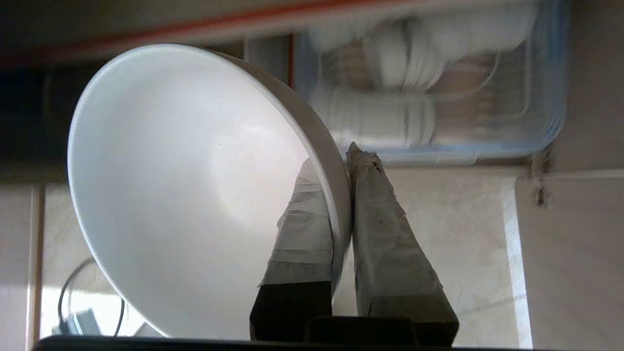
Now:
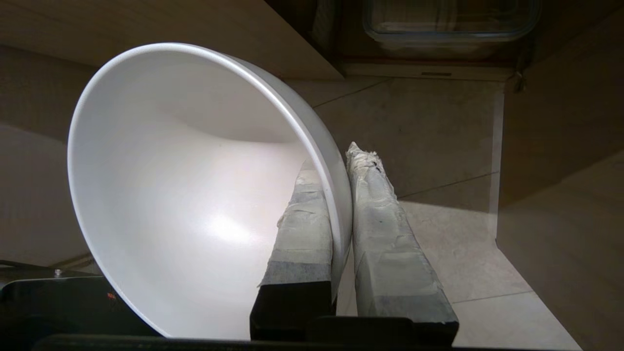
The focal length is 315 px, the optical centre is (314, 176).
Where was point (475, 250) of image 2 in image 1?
out of view
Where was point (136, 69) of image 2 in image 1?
moved
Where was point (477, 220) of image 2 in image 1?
out of view
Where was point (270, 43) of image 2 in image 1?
hidden
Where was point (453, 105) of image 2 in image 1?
[450, 209]
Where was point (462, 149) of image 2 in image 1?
[470, 265]
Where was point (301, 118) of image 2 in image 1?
moved
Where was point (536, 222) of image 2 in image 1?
out of view
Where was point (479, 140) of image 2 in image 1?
[490, 253]
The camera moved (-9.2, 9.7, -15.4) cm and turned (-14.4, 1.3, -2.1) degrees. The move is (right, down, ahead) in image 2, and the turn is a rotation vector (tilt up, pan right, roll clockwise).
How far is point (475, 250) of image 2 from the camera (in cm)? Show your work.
In image 1: out of view, so can't triangulate
Depth ≈ 84.9 cm
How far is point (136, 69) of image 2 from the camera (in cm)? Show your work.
In image 1: it moved, so can't triangulate
Depth ≈ 12.4 cm
